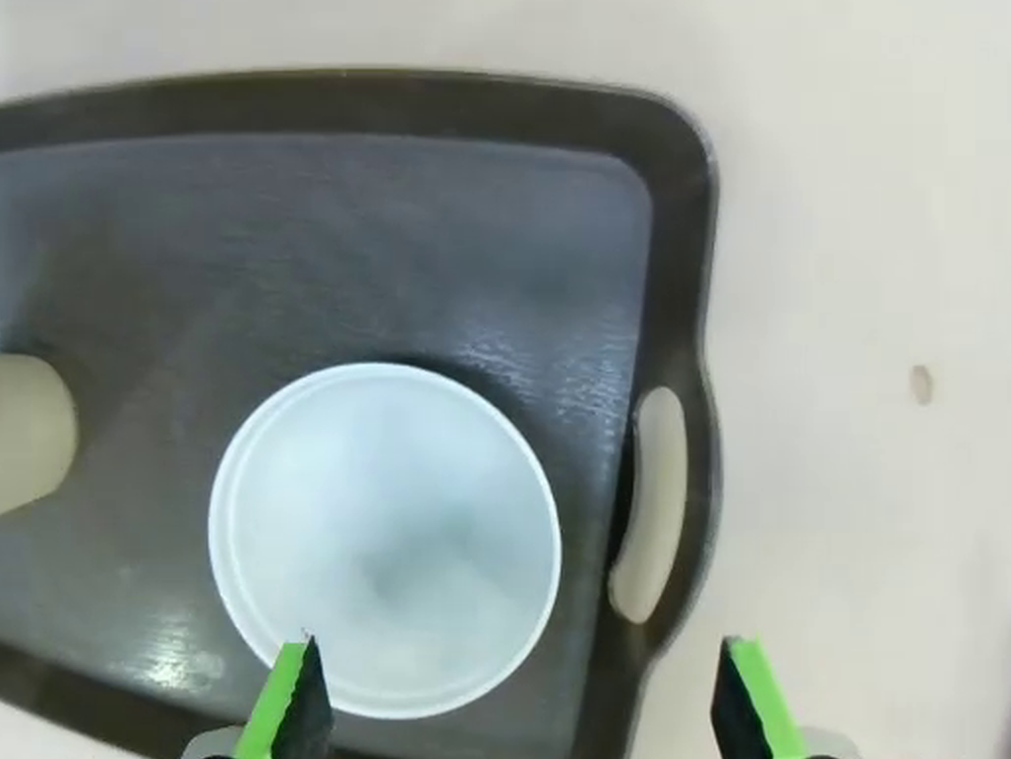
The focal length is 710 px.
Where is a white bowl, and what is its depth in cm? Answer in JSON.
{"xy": [382, 508], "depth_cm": 25.6}
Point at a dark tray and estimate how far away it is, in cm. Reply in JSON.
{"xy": [195, 242], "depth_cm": 26.5}
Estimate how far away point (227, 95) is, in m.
0.24
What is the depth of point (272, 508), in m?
0.23
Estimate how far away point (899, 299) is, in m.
0.25
